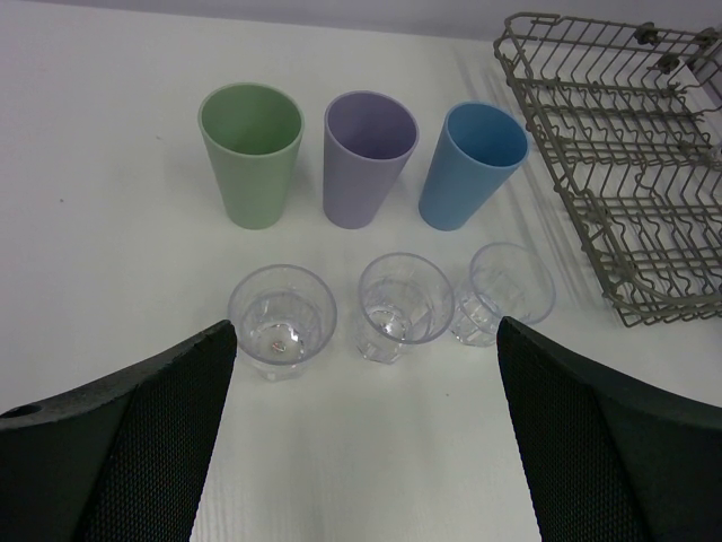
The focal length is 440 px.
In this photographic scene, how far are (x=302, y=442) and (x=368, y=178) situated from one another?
24.0 centimetres

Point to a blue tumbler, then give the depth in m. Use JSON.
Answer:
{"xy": [474, 164], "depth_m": 0.403}

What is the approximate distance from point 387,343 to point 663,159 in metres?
0.573

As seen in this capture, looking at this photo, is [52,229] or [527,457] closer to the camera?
[527,457]

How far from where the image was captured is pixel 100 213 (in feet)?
1.448

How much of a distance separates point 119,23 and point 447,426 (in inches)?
25.05

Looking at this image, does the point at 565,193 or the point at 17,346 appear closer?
the point at 17,346

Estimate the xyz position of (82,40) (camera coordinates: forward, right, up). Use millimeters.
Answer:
(544, -355, 290)

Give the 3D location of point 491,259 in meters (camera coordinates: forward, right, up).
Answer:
(0.428, 0.120, 0.013)

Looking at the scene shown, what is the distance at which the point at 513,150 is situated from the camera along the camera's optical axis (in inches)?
17.58

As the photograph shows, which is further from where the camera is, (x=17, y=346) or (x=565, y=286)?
(x=565, y=286)

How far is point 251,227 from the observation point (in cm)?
46.2

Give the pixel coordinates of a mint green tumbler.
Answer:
(251, 153)

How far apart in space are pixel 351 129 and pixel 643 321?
38.8 cm

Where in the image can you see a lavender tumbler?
(367, 158)

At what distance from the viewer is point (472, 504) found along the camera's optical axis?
38.6cm

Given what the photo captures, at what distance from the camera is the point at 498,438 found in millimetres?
418

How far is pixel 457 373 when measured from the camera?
0.440m

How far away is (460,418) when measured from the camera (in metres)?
0.419

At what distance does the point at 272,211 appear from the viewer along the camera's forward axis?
0.447m
